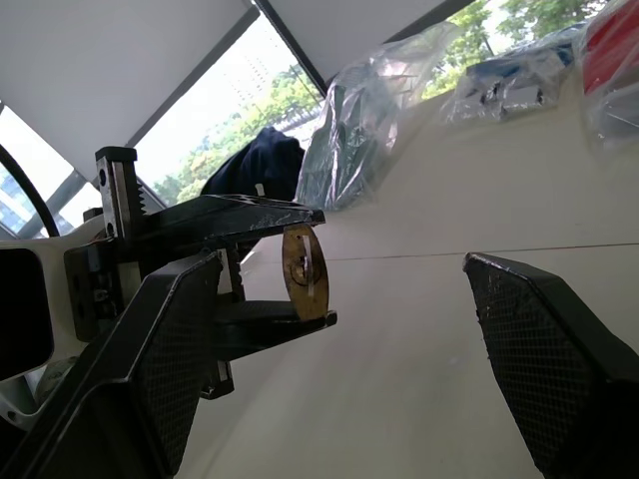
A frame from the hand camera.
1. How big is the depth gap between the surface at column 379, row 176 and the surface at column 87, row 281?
about 40.0 cm
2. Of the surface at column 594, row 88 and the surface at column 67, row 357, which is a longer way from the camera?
the surface at column 594, row 88
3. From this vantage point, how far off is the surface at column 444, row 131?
about 50.0 cm
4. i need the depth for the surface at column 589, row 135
about 31.9 cm
